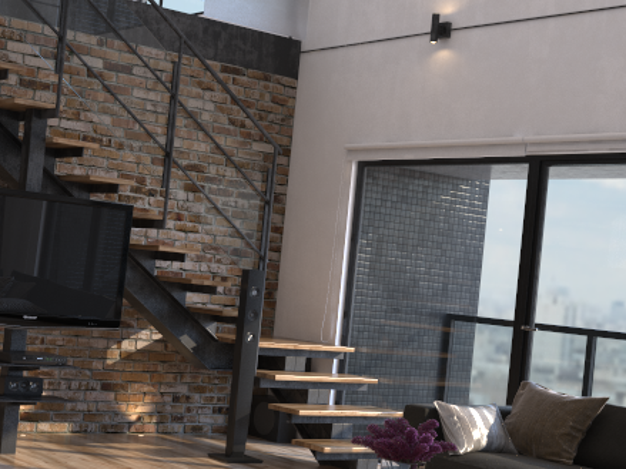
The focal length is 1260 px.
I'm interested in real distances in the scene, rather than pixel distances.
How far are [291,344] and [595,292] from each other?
2057 millimetres

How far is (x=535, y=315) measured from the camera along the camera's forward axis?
25.2ft

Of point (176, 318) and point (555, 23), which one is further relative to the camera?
point (176, 318)

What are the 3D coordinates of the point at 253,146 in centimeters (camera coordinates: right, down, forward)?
(-44, -64, 924)

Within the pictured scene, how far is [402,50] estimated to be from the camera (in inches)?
341

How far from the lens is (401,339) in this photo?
848 cm

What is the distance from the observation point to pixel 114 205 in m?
7.38

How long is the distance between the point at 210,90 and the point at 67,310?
2381 millimetres

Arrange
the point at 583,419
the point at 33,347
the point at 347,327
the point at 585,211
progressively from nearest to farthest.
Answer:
the point at 583,419
the point at 585,211
the point at 33,347
the point at 347,327

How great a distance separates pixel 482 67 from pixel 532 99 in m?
0.48

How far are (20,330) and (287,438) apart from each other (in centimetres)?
253

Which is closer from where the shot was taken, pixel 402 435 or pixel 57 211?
pixel 402 435

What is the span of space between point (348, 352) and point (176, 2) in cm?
385

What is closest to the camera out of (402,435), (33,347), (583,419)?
(402,435)

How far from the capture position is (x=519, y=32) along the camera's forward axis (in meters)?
7.88

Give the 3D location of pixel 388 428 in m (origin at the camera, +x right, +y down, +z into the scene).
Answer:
(0.30, 0.77, 5.03)

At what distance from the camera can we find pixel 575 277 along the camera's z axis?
7477mm

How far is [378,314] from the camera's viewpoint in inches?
342

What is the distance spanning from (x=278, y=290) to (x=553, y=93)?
2744 mm

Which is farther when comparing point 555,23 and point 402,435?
point 555,23

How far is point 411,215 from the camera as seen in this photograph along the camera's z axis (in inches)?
336

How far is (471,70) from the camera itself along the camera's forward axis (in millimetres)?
8155

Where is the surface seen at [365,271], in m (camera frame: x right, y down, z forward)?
(0.36, 0.26, 8.82)
